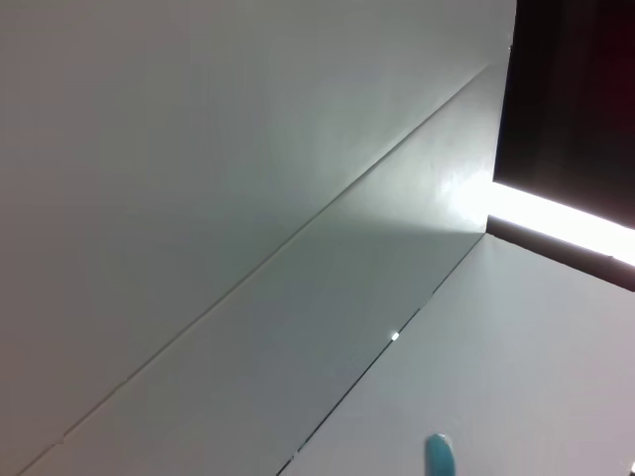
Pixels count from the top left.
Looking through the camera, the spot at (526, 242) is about 3434 millimeters away.
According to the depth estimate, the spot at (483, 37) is 927 millimeters from the camera.
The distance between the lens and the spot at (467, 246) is 1248 millimeters.
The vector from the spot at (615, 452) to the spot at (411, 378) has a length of 314 millimeters.
